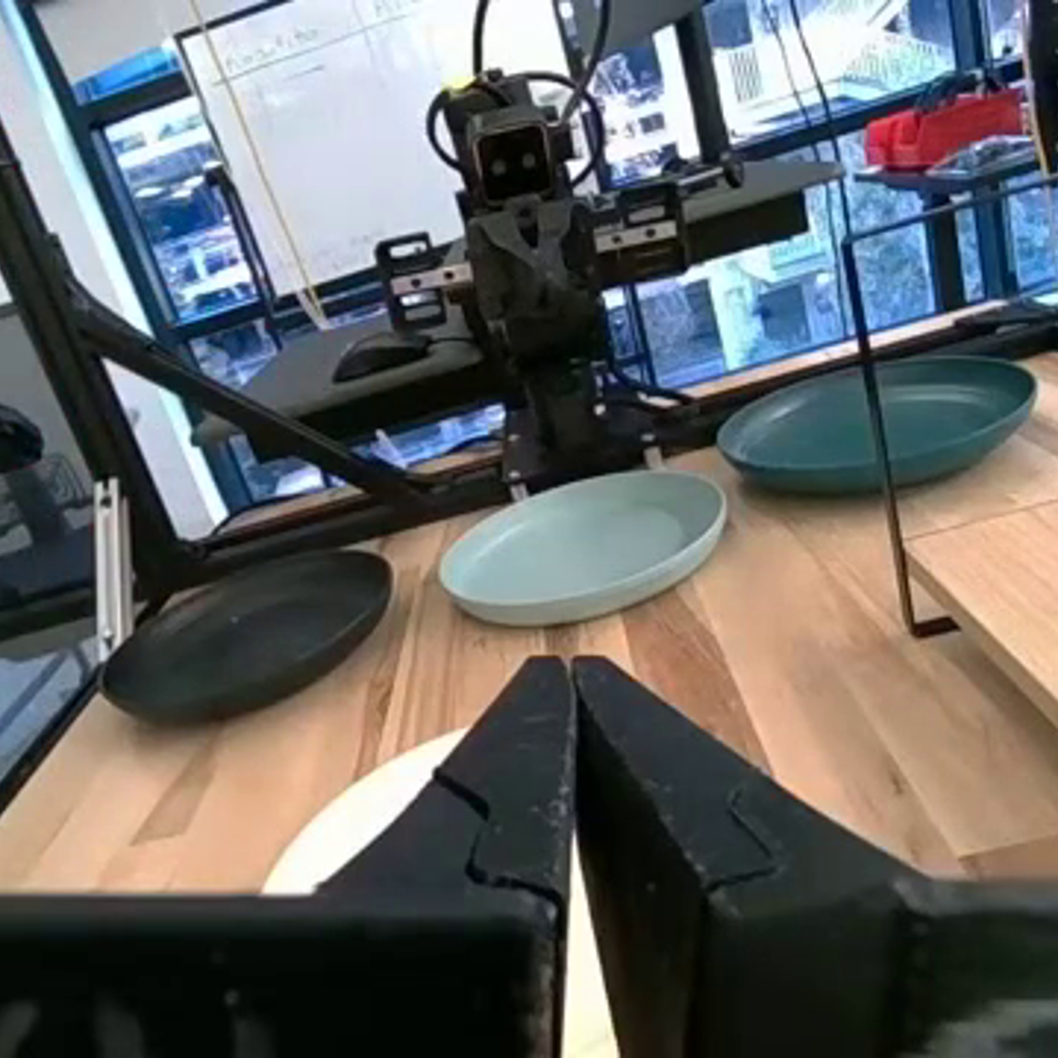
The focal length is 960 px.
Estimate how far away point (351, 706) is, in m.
0.53
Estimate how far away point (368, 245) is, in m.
3.37
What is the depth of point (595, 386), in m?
0.76
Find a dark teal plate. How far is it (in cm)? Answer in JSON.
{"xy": [956, 398], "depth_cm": 64.4}
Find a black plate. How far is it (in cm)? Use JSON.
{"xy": [265, 630], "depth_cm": 66.0}
